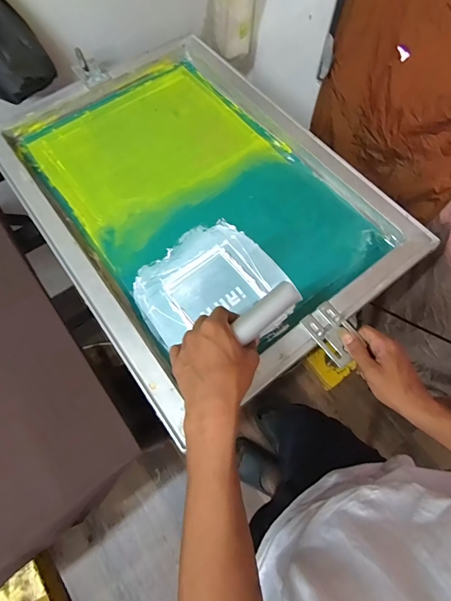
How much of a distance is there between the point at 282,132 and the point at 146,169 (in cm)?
25.3

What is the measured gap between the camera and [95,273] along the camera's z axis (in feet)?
1.708

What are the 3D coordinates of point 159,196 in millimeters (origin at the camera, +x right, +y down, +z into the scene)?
(-111, -180, 606)

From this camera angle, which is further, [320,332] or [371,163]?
[371,163]

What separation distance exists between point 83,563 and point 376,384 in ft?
3.917

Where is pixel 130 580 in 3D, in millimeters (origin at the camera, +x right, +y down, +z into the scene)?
(-294, 873, 1153)

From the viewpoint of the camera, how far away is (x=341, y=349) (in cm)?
45.6

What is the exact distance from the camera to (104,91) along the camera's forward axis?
701mm

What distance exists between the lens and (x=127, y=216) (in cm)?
59.2

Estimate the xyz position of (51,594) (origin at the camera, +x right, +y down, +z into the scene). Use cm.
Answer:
(-20.8, 35.4, 45.1)

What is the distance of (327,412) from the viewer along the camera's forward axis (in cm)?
128.9

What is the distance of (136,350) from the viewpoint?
0.469 m

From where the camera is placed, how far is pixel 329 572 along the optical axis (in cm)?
30.8

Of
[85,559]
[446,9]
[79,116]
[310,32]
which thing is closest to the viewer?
[446,9]

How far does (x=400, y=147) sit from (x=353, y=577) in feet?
2.413

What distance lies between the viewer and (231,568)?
11.84 inches

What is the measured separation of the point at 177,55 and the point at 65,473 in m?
0.779

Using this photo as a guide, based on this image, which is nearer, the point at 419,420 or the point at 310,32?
the point at 419,420

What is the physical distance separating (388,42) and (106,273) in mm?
642

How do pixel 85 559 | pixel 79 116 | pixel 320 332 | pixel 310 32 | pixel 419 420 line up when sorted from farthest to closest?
pixel 85 559 > pixel 310 32 > pixel 79 116 > pixel 320 332 > pixel 419 420

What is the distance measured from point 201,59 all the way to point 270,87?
0.323 m

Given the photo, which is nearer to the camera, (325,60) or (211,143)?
(211,143)

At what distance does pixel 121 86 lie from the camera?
71.0 cm
